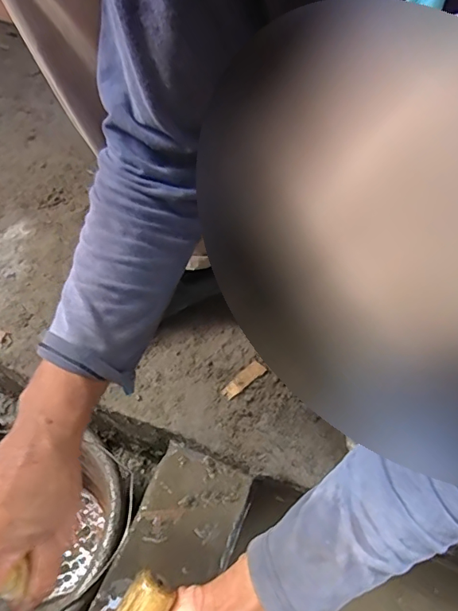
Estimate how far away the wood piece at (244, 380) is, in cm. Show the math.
Edge pixels: (223, 395), (262, 364)
Real span ≈ 5.9 cm
Apparent span = √((262 − 223)² + (395 − 364)²) = 50 px
Focal length ≈ 480 px
Distance from the camera = focal length × real span ÷ apparent span = 480 × 5.9 ÷ 50 = 56.6 cm
